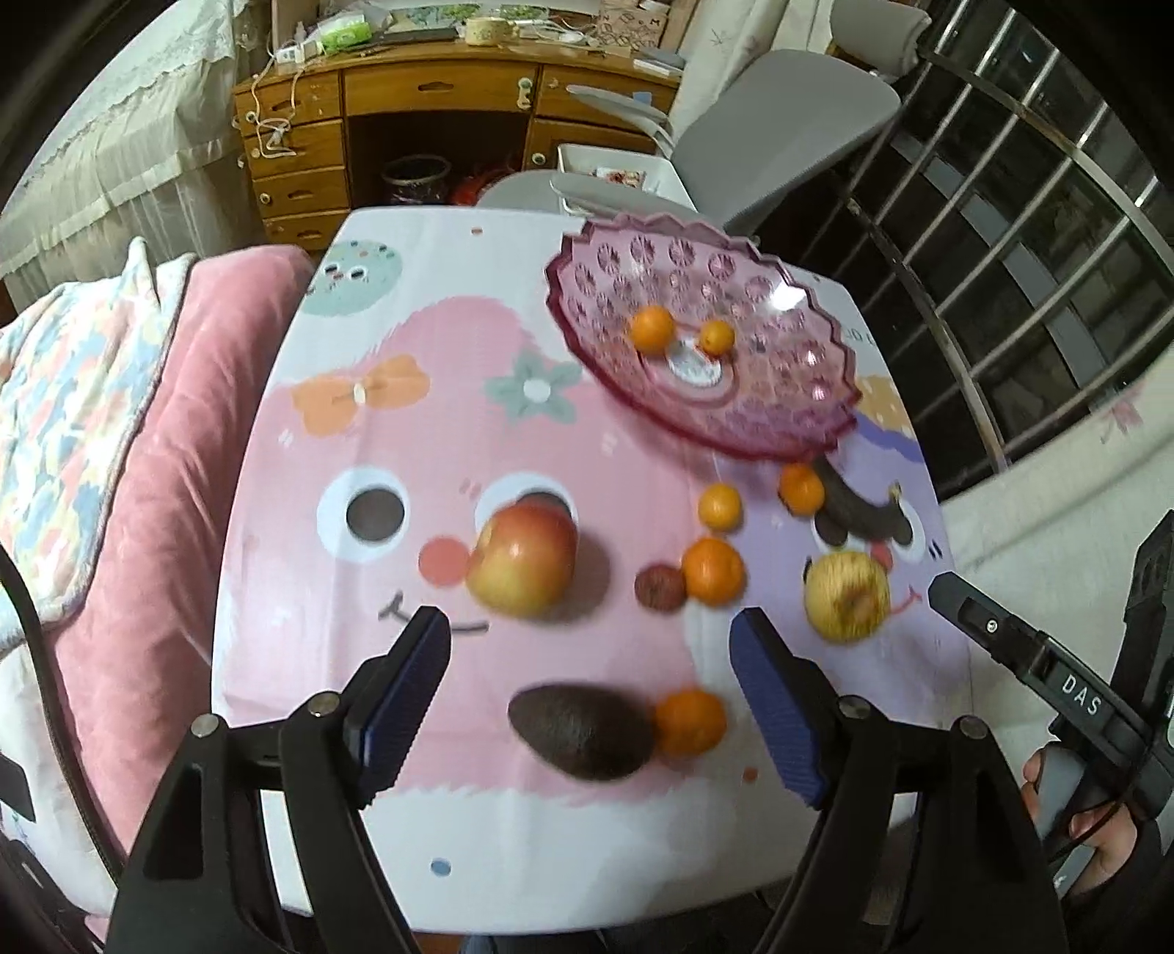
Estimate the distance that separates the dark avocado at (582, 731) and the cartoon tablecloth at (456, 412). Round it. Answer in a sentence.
The direct distance between the dark avocado and the cartoon tablecloth works out to 0.23 metres.

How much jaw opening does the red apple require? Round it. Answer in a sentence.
The real width of the red apple is roughly 0.05 metres.

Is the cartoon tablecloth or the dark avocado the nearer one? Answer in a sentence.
Looking at the cartoon tablecloth and the dark avocado, what sits nearer the lens is the dark avocado.

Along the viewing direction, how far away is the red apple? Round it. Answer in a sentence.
The picture puts the red apple at a depth of 0.23 metres.

